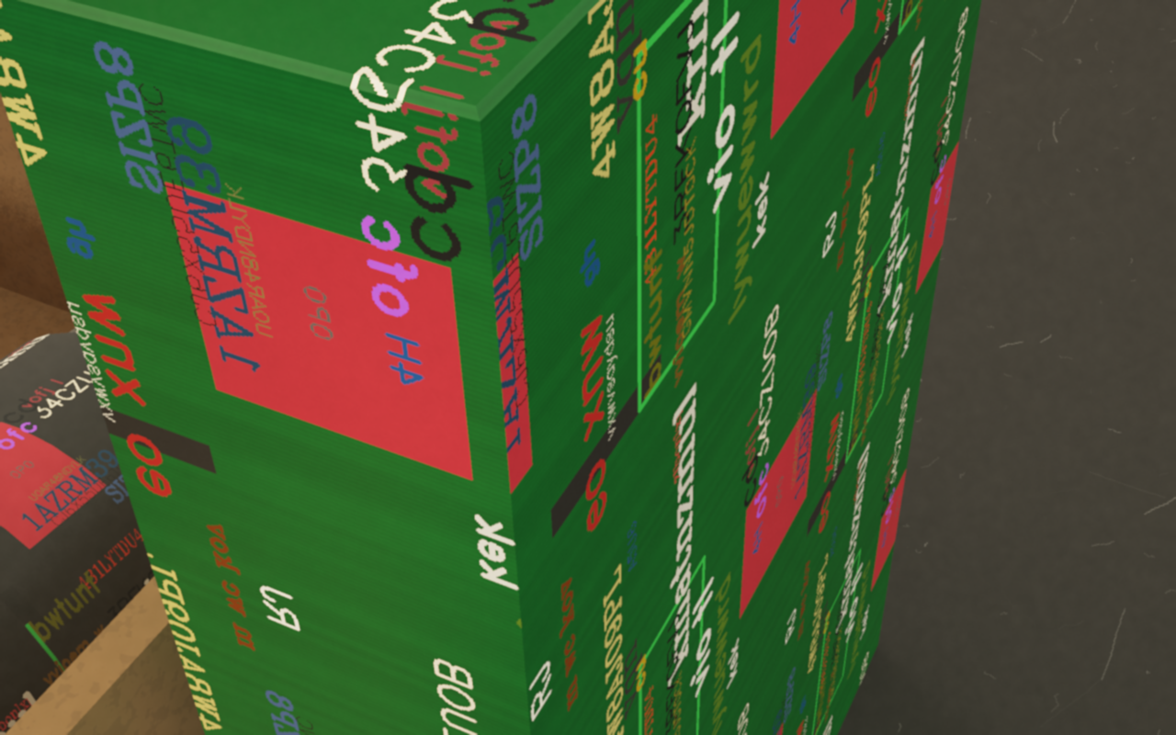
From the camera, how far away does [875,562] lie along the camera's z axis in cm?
37.9

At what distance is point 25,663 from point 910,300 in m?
0.18

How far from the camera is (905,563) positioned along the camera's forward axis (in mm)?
449

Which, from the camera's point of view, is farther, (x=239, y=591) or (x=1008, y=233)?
(x=1008, y=233)

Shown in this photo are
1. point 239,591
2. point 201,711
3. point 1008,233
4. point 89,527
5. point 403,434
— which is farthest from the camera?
point 1008,233

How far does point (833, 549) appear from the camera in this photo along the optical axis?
1.057 ft

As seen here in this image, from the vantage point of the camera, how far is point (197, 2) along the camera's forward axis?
5.40 inches

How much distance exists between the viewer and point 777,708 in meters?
0.32

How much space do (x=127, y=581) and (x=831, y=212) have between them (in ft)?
0.48

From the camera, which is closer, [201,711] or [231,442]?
[231,442]

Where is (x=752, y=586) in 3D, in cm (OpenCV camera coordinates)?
(2.8, 3.7, 26.2)

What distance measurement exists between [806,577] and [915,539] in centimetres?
16.2

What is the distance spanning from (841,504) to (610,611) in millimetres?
132

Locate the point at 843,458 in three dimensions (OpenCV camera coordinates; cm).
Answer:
(5.0, 1.8, 30.3)

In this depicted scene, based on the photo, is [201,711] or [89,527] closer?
[201,711]

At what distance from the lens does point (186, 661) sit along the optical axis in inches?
8.18

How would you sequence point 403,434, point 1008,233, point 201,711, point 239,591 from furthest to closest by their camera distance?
point 1008,233
point 201,711
point 239,591
point 403,434

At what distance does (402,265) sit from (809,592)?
191mm

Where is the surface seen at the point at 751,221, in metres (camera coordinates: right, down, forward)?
(0.021, -0.019, 0.200)

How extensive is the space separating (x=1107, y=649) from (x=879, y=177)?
218mm

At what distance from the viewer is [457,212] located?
13.1 centimetres

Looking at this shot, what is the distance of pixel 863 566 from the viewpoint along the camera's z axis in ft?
1.19

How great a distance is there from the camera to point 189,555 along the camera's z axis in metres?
0.19
